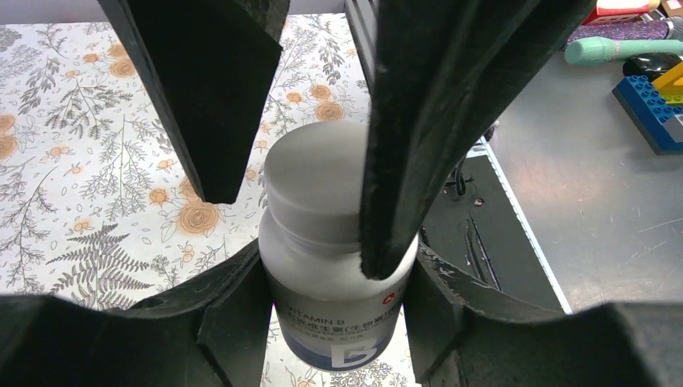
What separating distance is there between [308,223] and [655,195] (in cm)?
55.5

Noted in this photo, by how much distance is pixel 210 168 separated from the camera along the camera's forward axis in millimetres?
97

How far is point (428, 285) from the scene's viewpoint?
9.5cm

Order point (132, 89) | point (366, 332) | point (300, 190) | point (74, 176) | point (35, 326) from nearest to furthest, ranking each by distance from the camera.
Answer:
point (35, 326) → point (300, 190) → point (366, 332) → point (74, 176) → point (132, 89)

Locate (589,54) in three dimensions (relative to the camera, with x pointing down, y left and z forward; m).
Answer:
(-0.227, -0.391, 0.544)

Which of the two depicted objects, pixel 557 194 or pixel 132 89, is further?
pixel 132 89

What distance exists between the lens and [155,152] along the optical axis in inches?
16.71

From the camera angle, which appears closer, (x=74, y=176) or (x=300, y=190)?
(x=300, y=190)

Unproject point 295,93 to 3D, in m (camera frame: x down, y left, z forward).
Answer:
(-0.149, 0.069, 0.494)

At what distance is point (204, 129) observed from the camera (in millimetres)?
91

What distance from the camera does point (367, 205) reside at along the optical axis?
65 millimetres

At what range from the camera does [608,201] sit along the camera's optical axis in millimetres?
437

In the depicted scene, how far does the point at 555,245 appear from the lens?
39.8cm

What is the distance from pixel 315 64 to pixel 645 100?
1.610 feet

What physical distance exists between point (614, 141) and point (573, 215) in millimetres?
166

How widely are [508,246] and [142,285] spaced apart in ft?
1.288

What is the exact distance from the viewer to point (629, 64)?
562mm

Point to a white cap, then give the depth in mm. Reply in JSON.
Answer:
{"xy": [310, 181], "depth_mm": 86}
